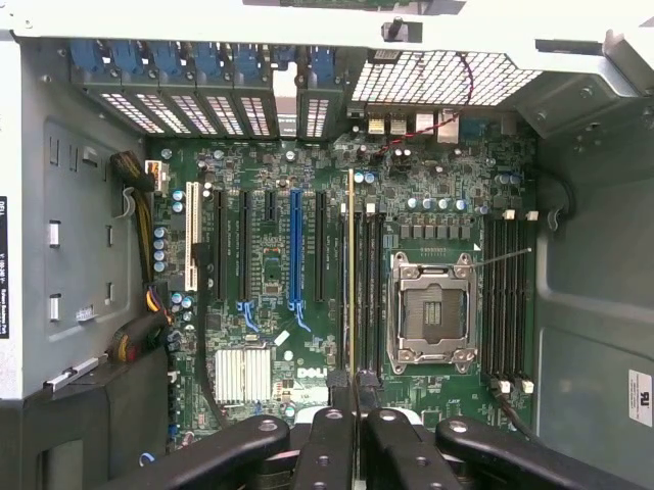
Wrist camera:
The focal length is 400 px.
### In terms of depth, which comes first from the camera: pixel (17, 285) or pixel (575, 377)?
pixel (17, 285)

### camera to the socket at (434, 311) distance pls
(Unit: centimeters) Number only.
33.9

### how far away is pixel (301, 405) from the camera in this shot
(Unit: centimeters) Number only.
33.4

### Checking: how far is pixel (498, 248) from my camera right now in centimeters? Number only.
34.1

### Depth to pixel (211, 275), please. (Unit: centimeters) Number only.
32.6

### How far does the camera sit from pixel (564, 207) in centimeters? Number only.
31.5

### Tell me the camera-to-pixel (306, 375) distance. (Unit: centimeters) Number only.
33.4

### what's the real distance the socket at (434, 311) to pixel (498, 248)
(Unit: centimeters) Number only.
7.7

